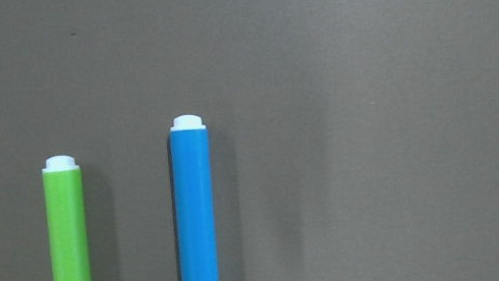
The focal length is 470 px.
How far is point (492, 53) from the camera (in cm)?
21.0
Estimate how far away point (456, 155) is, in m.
0.209
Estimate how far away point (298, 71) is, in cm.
21.2
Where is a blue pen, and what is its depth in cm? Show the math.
Pixel: (188, 137)
Edge pixels: (179, 251), (214, 249)
Size in pixels = √((214 - 179)² + (251 - 249)²) = 35 px
True size ≈ 1.5 cm
Depth = focal length · true size / size in pixels = 470 · 1.5 / 35 = 20.1 cm
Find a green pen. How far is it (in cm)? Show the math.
Pixel: (61, 173)
Edge pixels: (53, 272), (88, 269)
Size in pixels = √((88 - 53)² + (272 - 269)²) = 35 px
True size ≈ 1.5 cm
Depth = focal length · true size / size in pixels = 470 · 1.5 / 35 = 20.1 cm
